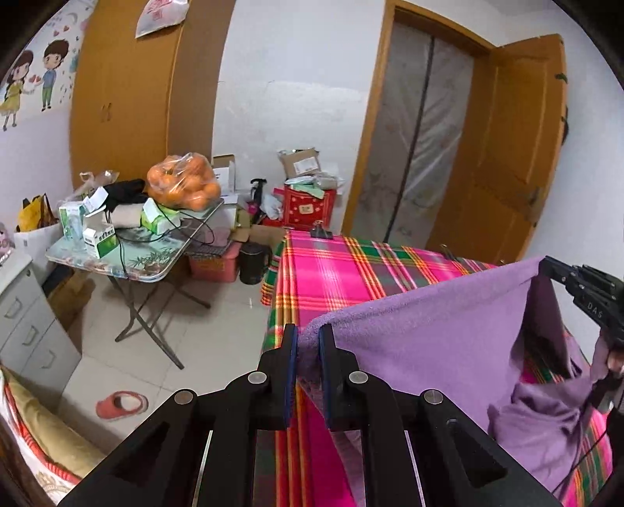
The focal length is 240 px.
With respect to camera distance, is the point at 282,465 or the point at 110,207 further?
the point at 110,207

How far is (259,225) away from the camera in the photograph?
4.660 ft

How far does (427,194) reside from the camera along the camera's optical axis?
176.9 centimetres

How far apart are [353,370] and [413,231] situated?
2113mm

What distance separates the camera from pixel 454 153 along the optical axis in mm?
1547

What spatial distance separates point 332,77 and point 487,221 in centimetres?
126.0

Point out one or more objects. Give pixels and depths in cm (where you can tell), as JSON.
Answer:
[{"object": "wooden wardrobe", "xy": [129, 90]}, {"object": "cluttered folding table", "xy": [156, 269], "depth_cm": 52.0}, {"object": "plaid bed", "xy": [332, 269], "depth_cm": 41.0}]

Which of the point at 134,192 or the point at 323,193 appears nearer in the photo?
the point at 134,192

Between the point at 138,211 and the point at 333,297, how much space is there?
2.423 ft

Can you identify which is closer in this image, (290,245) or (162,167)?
(290,245)

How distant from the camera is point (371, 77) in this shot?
3.562ft

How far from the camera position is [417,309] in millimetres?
146

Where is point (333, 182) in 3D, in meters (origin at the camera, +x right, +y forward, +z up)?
(0.128, 1.298, 0.480)

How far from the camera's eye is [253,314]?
1.220 m

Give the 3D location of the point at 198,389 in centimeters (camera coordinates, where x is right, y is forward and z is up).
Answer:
(-45.6, 81.3, -49.7)

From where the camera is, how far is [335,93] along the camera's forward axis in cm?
116.4

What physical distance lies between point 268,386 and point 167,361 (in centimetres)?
108.5

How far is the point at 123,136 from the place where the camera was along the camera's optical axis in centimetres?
76.4
